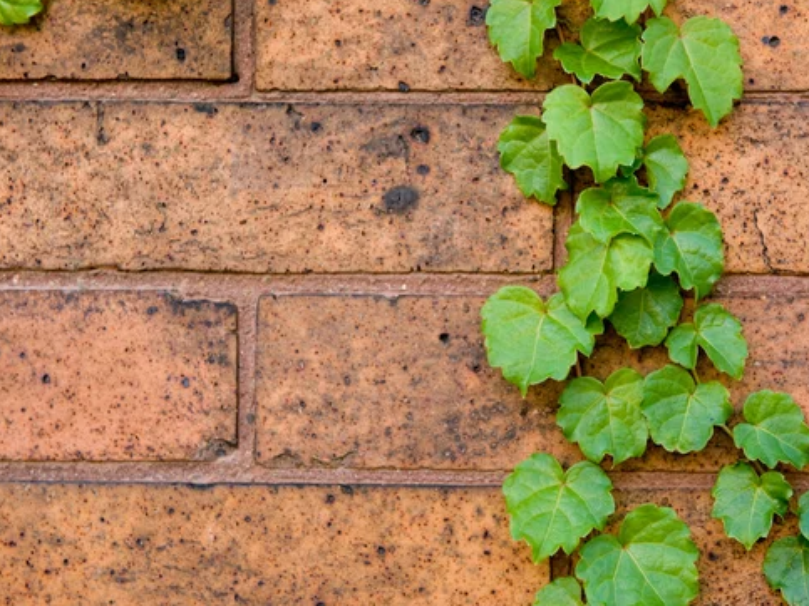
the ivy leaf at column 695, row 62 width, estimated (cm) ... 3
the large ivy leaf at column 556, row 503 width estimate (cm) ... 4
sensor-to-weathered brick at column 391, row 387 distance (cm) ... 54
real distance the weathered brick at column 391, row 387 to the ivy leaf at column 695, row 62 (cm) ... 16
